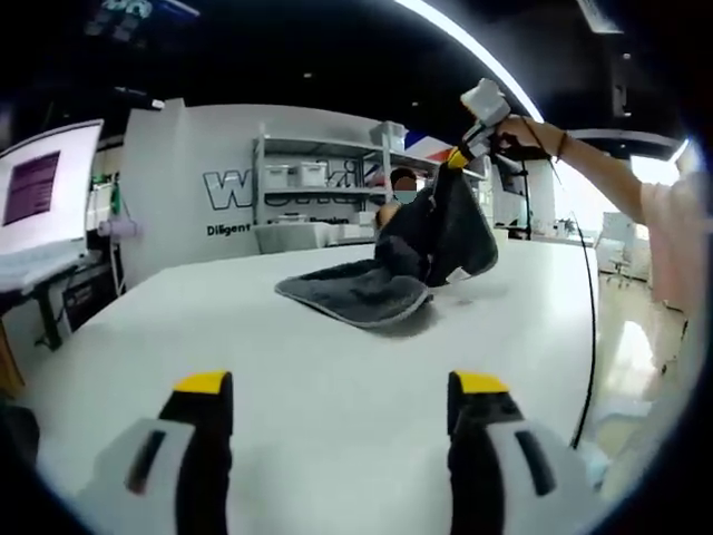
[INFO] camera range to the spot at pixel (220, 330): 271 millimeters.
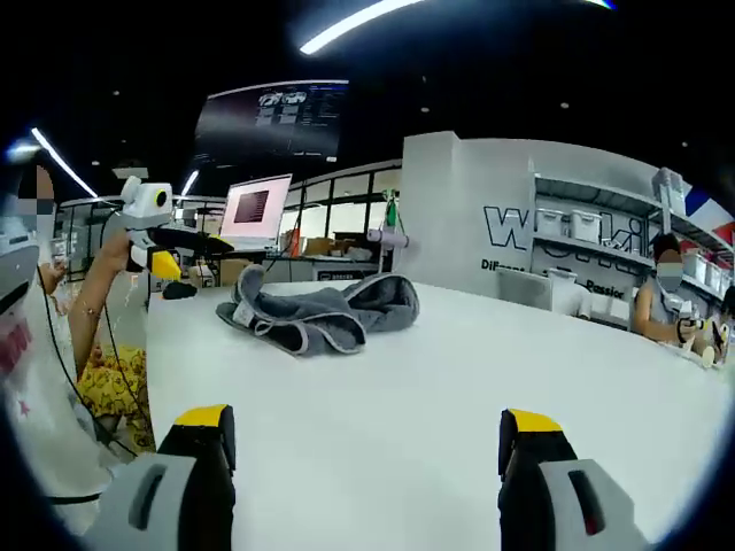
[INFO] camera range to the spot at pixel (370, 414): 198 millimeters.
